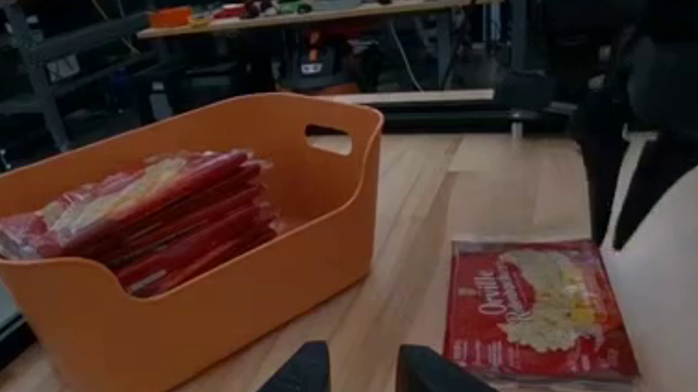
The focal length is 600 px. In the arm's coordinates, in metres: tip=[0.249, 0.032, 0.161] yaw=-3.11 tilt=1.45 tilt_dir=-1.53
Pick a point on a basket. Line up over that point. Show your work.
Basket: at (182, 330)
Going straight down, the gripper lands: below the picture
Offset right in the picture ≈ -0.104 m
Offset up in the picture ≈ 0.214 m
Picture right, in the arm's axes = (cos(yaw), sin(yaw)) = (cos(-3.11), sin(-3.11)) = (-1.000, -0.032)
Picture up, in the arm's axes = (-sin(yaw), cos(yaw)) = (0.032, -1.000)
Move = offset right · picture right + offset up · picture up = -0.104 · (-1.000, -0.032) + 0.214 · (0.032, -1.000) = (0.111, -0.211) m
Goal = tip + move = (0.249, 0.032) + (0.111, -0.211) = (0.360, -0.179) m
Length of the move = √(0.111² + (-0.211)²) = 0.238 m
Lined up before moving (within 0.02 m)? 0.238 ≥ 0.02, so no
